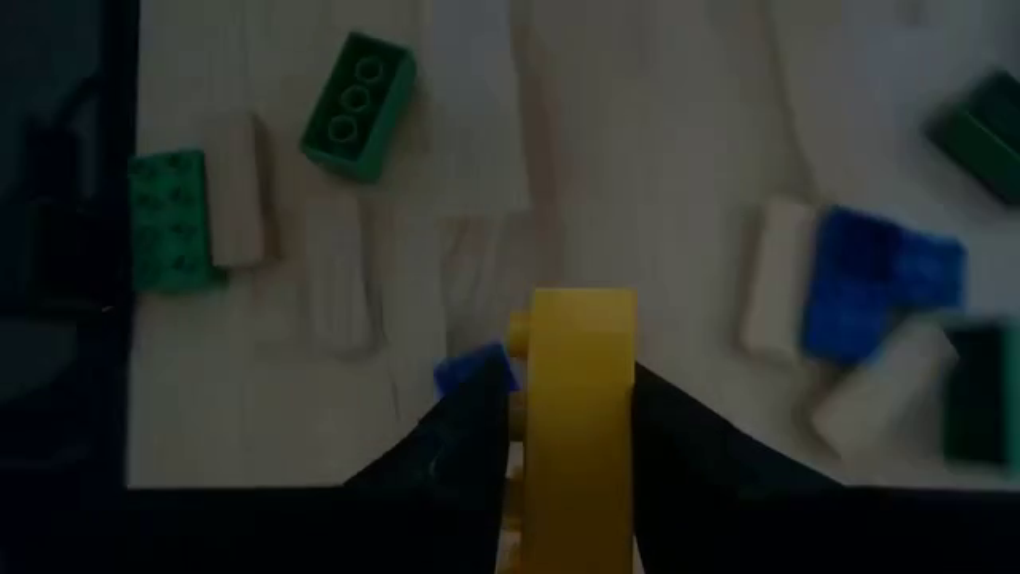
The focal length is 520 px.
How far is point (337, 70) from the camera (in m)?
0.241
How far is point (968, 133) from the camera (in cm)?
24.2
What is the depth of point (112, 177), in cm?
24.8
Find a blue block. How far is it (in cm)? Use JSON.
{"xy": [929, 279], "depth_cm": 22.5}
